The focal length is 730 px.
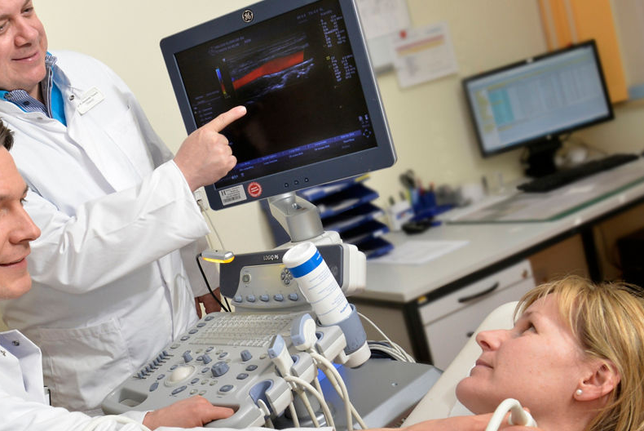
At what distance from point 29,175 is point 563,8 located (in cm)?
265

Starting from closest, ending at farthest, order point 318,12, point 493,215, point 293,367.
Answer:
1. point 293,367
2. point 318,12
3. point 493,215

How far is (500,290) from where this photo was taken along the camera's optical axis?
221 centimetres

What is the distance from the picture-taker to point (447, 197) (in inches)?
119

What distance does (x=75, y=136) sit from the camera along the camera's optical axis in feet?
5.23

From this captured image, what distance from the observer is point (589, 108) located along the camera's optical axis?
10.3ft

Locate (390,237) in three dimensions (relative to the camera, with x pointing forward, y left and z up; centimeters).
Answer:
(276, -25, -9)

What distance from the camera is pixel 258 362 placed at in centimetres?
114

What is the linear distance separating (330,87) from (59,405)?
0.94 meters

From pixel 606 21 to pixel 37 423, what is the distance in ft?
10.2

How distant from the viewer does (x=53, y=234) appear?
1384 millimetres

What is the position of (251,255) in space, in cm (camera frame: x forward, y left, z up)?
(142, 14, -8)

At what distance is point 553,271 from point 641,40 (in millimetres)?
1038

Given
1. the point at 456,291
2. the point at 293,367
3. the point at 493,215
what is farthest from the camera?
the point at 493,215

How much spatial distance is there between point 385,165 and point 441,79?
181 cm

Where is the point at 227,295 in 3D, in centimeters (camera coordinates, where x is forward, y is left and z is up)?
(142, 18, -16)

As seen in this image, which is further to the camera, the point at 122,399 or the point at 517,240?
the point at 517,240

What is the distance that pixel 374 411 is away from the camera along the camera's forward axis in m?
1.23

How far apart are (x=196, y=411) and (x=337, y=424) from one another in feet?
0.96

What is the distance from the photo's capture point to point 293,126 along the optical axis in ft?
4.72

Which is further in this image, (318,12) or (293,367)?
(318,12)

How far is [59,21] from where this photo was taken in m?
2.21

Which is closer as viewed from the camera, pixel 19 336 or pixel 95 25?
pixel 19 336
